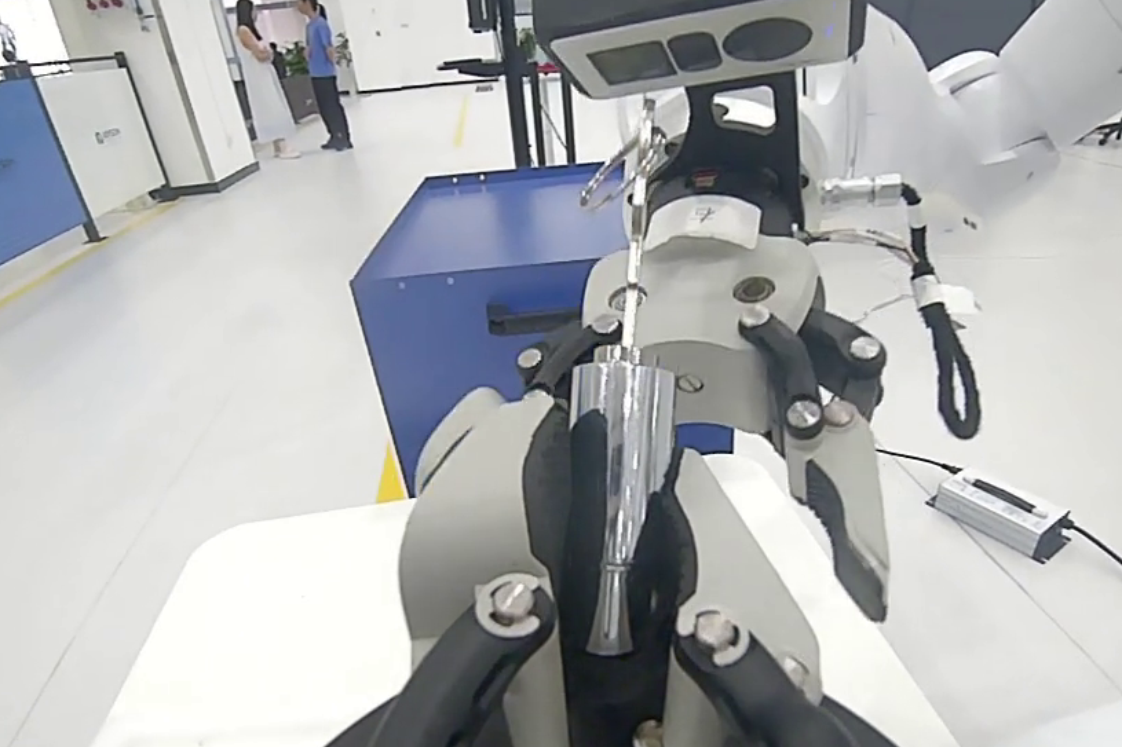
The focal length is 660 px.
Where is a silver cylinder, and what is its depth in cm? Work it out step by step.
Pixel: (632, 394)
Endpoints: (617, 653), (624, 357)
Size in pixels = √((624 - 617)² + (653 - 357)²) = 296 px
True size ≈ 4.9 cm
Distance = focal length · true size / size in pixels = 660 · 4.9 / 296 = 10.9 cm
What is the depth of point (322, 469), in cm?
193.0
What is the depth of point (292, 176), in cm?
575.4
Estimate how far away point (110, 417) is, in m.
2.279
